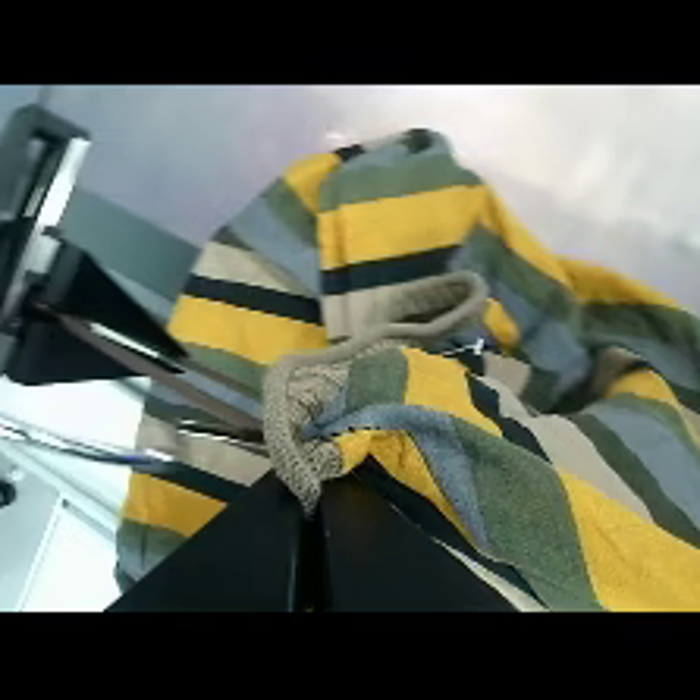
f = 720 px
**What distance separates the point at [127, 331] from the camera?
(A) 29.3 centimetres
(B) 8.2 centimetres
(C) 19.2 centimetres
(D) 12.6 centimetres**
A

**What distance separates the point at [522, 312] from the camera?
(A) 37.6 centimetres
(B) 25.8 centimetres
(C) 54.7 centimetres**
A

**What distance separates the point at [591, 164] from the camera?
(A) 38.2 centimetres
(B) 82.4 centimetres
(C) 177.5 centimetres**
A

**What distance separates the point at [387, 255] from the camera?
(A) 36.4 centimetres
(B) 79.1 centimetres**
A

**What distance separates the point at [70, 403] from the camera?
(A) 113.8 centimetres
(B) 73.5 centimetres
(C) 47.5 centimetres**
C

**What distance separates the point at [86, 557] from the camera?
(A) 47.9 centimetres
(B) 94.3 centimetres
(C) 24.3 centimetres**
A

